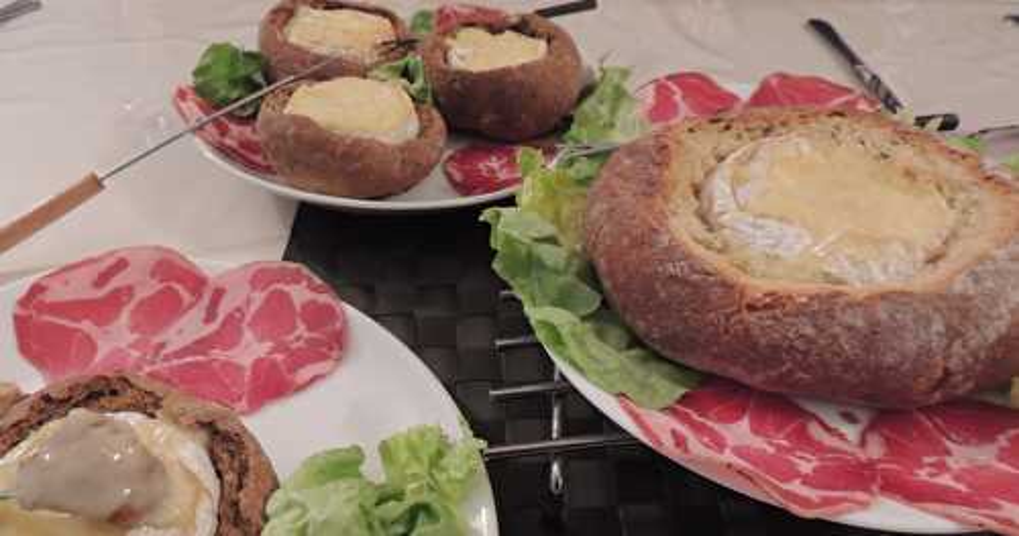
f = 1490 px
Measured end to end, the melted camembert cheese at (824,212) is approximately 0.110 m.
